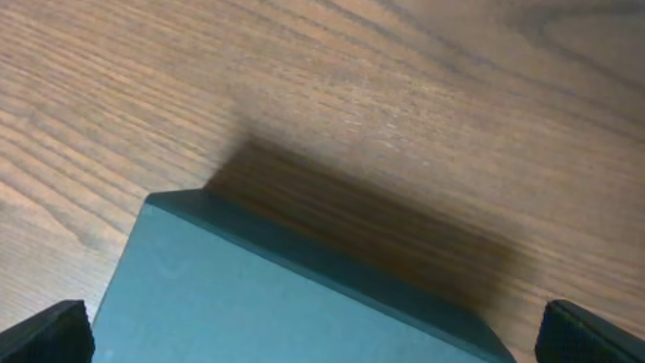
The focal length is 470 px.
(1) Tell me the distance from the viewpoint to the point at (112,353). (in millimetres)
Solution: 244mm.
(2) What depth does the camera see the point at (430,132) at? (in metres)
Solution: 0.307m or so.
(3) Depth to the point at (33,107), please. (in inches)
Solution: Maybe 13.2in.
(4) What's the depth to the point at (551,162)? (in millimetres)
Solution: 299mm.
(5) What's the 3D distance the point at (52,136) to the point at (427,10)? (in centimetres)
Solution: About 27.8cm apart.
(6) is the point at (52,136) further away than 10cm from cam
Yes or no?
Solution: yes
